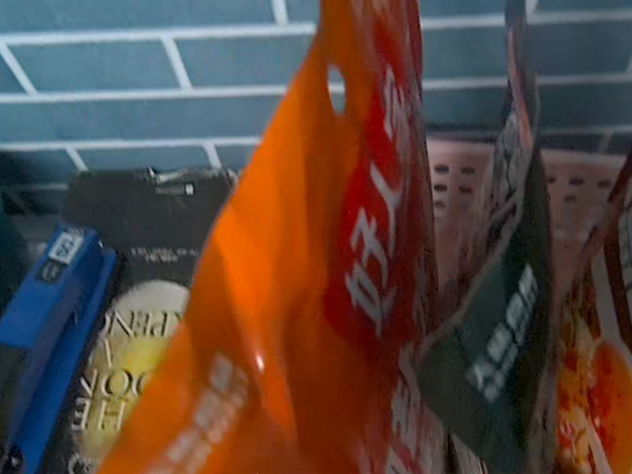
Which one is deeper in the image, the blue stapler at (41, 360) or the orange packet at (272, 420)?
blue stapler
